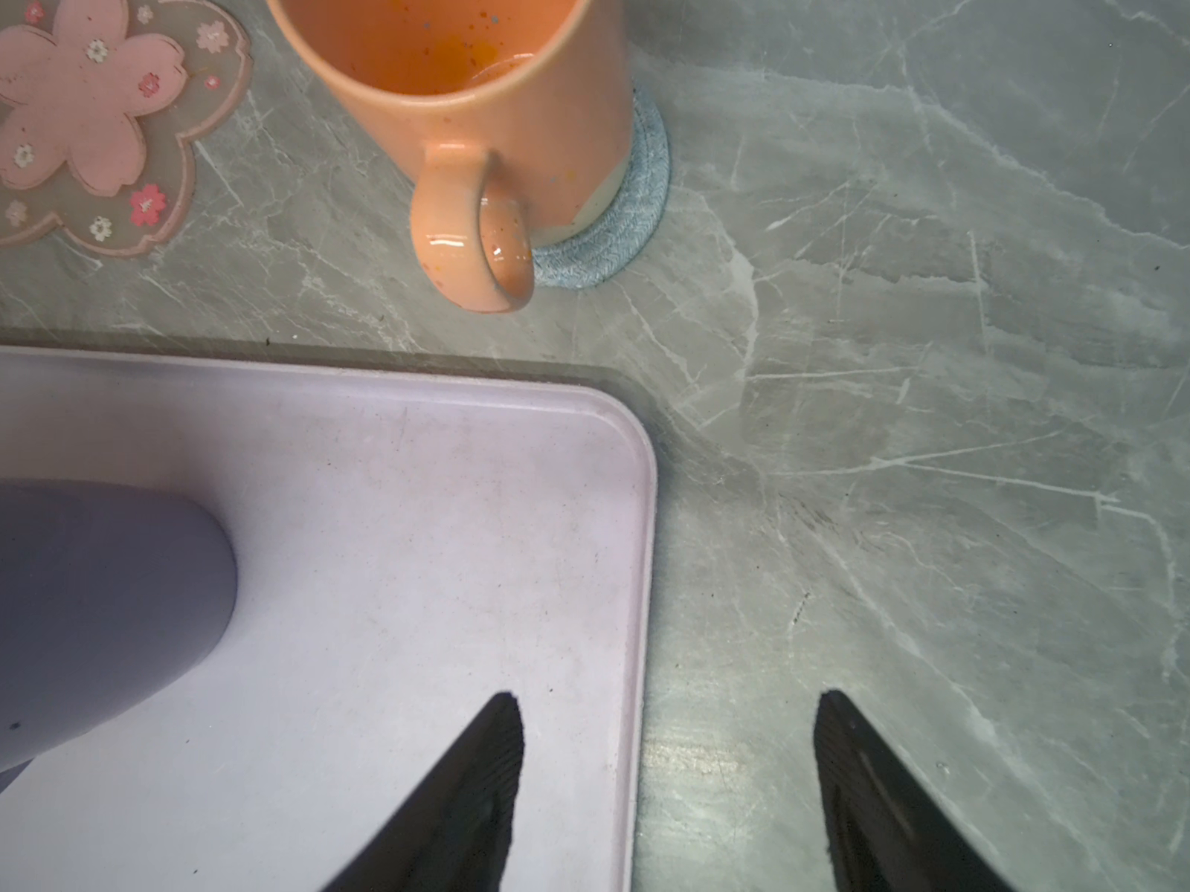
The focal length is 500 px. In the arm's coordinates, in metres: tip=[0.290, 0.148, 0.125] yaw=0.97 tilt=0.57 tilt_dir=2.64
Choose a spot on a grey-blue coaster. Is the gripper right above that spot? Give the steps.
Grey-blue coaster: pixel (592, 255)
Spot straight below the gripper: (679, 590)
Error right in the image ≈ -0.037 m
Error up in the image ≈ 0.131 m
Image right, in the arm's axes = (cos(yaw), sin(yaw)) = (cos(0.97), sin(0.97)) = (0.565, 0.825)
Image up, in the arm's axes = (-sin(yaw), cos(yaw)) = (-0.825, 0.565)
Move = error right · image right + error up · image up = -0.037 · (0.565, 0.825) + 0.131 · (-0.825, 0.565) = (-0.129, 0.043) m
Target = tip + move = (0.290, 0.148) + (-0.129, 0.043) = (0.161, 0.191) m
Distance to move = √((-0.129)² + 0.043²) = 0.136 m
Lined up (within 0.02 m)? 0.136 ≥ 0.02, so no
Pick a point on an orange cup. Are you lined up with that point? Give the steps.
Orange cup: pixel (488, 88)
Spot straight below the gripper: (679, 590)
Error right in the image ≈ -0.043 m
Error up in the image ≈ 0.130 m
Image right, in the arm's axes = (cos(yaw), sin(yaw)) = (cos(0.97), sin(0.97)) = (0.565, 0.825)
Image up, in the arm's axes = (-sin(yaw), cos(yaw)) = (-0.825, 0.565)
Move = error right · image right + error up · image up = -0.043 · (0.565, 0.825) + 0.130 · (-0.825, 0.565) = (-0.132, 0.038) m
Target = tip + move = (0.290, 0.148) + (-0.132, 0.038) = (0.158, 0.186) m
Distance to move = √((-0.132)² + 0.038²) = 0.137 m
Lined up (within 0.02 m)? 0.137 ≥ 0.02, so no
